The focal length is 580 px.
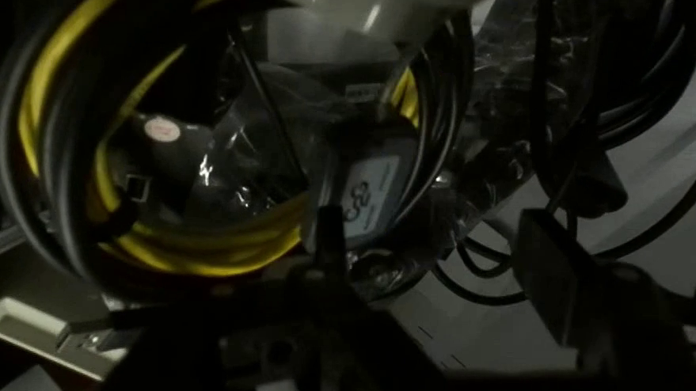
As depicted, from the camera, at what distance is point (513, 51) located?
24.3cm

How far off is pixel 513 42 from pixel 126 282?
175 millimetres

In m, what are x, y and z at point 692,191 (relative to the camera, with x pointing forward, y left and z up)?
(0.268, -0.156, 0.002)

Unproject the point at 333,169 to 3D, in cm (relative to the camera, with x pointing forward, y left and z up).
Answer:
(17.7, 0.4, 0.8)

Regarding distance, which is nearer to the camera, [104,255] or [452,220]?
[104,255]

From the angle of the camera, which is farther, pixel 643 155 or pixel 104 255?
pixel 643 155

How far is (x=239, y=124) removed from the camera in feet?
0.757

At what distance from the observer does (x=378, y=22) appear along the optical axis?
0.083 meters

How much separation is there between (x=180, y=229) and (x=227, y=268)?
22 millimetres

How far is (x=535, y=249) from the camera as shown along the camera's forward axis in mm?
153

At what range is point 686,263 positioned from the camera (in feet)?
1.184

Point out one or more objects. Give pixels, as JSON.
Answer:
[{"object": "looped black cable", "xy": [595, 186]}]

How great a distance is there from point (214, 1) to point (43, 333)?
15.5cm

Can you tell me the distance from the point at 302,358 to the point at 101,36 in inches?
3.38

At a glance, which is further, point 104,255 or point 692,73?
point 692,73

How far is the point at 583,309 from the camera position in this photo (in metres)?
0.127

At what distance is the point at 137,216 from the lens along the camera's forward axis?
0.563ft

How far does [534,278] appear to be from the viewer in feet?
0.508
